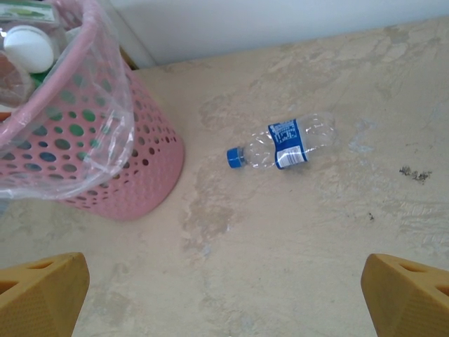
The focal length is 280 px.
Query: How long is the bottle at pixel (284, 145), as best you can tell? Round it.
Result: 6 inches
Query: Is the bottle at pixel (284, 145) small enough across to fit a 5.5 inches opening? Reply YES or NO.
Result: YES
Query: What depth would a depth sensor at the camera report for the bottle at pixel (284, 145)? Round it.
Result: 15 inches
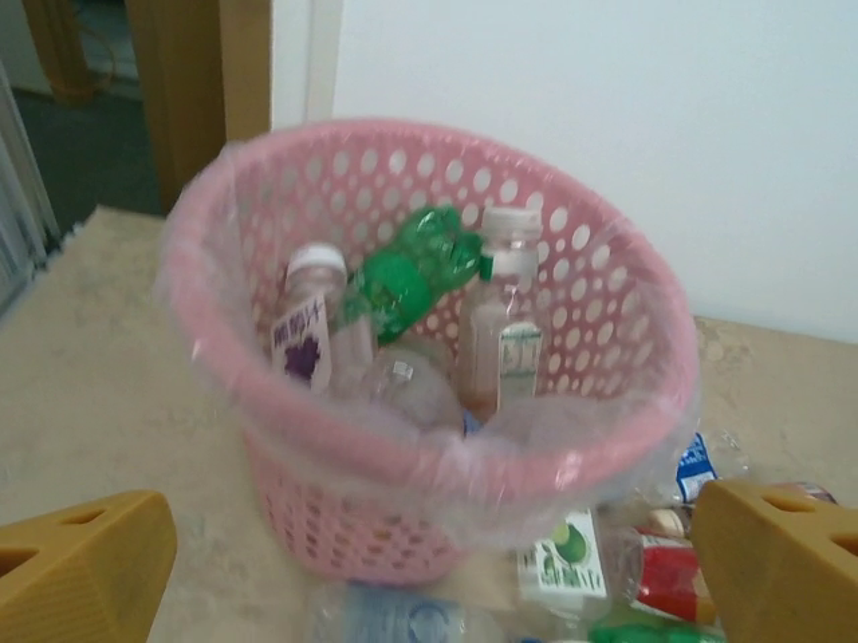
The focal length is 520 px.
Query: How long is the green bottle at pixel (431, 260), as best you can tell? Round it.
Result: 3 inches
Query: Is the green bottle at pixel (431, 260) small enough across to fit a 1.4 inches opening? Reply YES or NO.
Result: NO
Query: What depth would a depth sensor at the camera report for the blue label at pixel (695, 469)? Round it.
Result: 19 inches
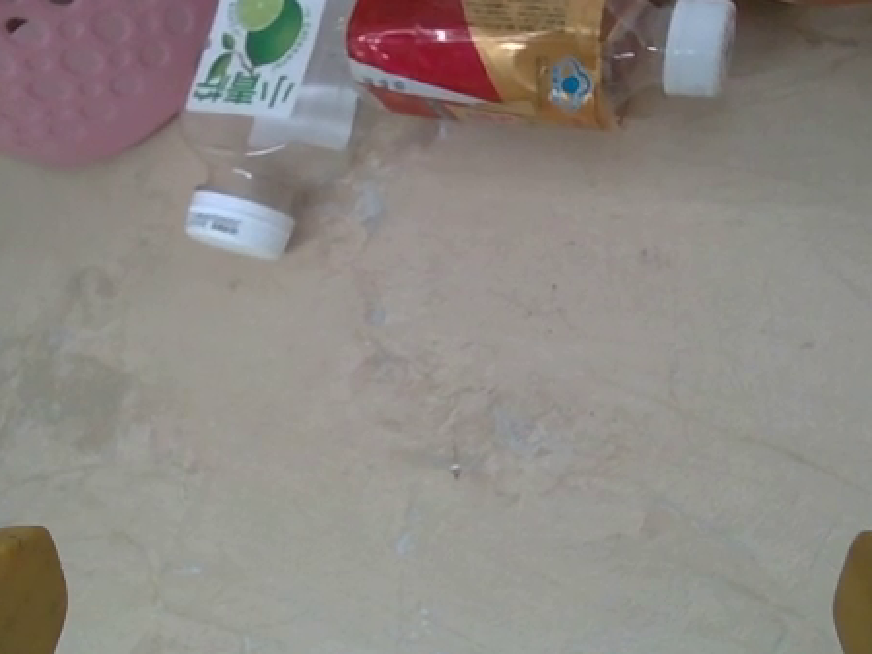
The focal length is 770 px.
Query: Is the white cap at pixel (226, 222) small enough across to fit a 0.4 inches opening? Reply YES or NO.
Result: NO
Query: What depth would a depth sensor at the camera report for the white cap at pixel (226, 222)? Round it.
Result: 11 inches
